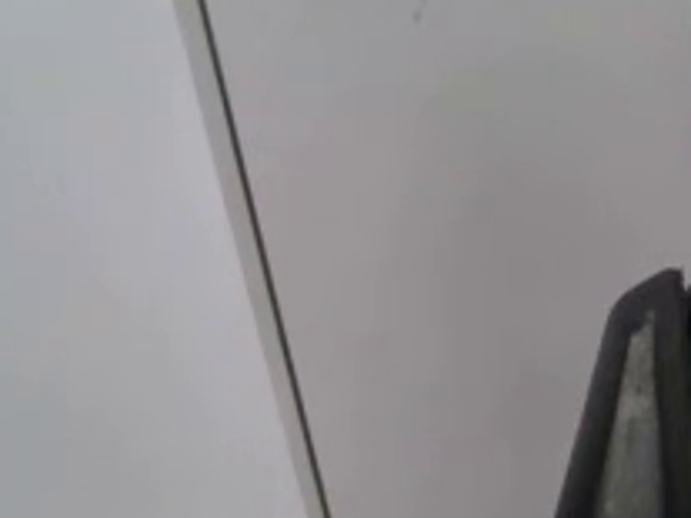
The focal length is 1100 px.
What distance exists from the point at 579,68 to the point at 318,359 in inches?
7.26

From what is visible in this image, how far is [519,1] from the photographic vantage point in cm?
44.1

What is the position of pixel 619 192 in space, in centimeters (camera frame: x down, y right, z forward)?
(-3.2, 12.7, 50.2)

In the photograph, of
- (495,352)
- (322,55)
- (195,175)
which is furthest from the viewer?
(195,175)

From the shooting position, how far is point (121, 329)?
864 mm

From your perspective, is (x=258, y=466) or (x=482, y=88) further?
(x=258, y=466)

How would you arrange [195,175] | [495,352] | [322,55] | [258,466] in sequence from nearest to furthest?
[322,55], [495,352], [195,175], [258,466]

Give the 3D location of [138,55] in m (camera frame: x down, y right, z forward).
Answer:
(-0.124, -0.122, 0.739)

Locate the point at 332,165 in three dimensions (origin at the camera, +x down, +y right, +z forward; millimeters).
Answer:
(-38, -4, 474)

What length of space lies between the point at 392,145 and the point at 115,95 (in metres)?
0.327

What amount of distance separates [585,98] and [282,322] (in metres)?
0.170

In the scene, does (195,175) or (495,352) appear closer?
(495,352)

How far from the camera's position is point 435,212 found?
1.627 feet

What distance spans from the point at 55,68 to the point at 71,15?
0.038m

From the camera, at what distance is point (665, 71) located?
467 millimetres

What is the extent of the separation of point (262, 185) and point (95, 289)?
1.301 feet

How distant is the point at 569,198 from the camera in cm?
50.0

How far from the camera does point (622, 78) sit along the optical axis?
466 mm

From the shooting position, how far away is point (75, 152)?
77.6 centimetres

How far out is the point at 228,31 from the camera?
435mm

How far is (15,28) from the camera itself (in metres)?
0.727

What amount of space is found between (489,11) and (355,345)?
0.174 metres

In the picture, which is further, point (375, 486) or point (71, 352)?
point (71, 352)
